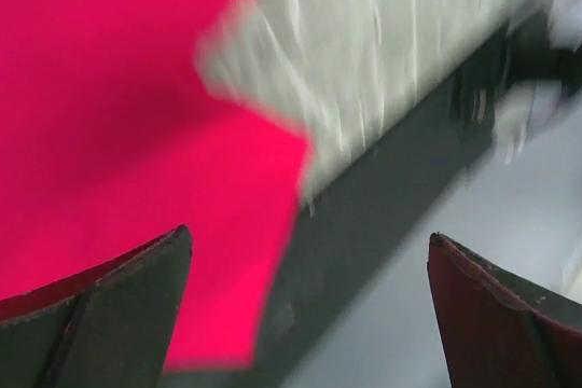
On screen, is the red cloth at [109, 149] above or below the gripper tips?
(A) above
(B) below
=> A
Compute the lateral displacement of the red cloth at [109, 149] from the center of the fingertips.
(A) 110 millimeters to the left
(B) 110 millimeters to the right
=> A
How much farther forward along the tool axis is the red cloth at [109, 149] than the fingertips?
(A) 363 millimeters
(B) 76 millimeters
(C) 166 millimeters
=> B
